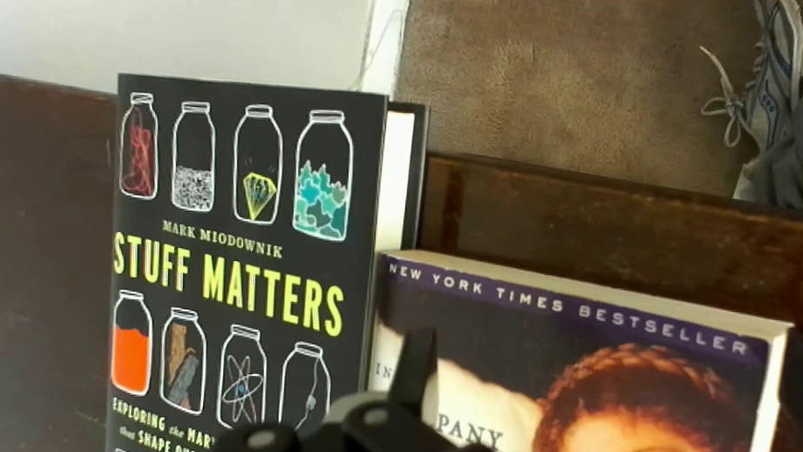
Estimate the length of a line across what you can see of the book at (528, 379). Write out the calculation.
Actual size ≈ 13.2 cm
Edges: (372, 349), (774, 428)
Apparent size = sqrt((774 - 372)^2 + (428 - 349)^2) = 410 px
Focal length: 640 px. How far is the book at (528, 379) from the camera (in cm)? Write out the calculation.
Distance from the camera = focal length * actual size / apparent size = 640 * 13.2 / 410 = 20.6 cm
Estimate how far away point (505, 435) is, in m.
0.207
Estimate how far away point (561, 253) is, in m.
0.220
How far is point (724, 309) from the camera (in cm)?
19.7
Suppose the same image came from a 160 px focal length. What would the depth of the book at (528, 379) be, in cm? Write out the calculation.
Distance from the camera = focal length * actual size / apparent size = 160 * 13.2 / 410 = 5.2 cm
